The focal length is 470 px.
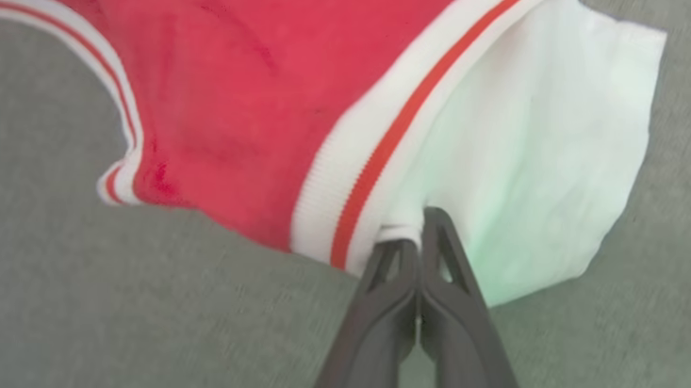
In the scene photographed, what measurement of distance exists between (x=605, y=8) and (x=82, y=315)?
0.779 feet

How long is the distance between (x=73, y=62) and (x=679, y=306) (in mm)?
253

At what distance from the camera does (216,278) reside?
0.611 feet

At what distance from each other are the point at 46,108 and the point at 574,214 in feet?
0.676

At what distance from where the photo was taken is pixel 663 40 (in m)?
0.169

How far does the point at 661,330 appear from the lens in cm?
16.2

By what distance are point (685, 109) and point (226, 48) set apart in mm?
177

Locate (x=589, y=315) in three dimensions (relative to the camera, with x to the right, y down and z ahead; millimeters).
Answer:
(88, 45, 166)

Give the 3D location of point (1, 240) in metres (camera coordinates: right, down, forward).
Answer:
(-0.132, 0.017, 0.202)

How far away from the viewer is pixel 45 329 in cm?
19.7

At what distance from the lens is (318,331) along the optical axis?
0.179 metres

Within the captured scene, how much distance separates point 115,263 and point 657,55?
225 mm

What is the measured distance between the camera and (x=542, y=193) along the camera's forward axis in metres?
0.147

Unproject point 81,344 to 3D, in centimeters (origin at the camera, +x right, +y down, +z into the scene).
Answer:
(-9.7, 5.5, 19.4)

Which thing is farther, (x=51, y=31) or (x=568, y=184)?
(x=51, y=31)

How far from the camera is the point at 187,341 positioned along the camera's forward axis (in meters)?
0.188

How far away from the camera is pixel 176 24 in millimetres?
172

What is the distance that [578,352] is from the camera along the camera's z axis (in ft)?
0.545

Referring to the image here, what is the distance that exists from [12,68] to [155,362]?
132 mm
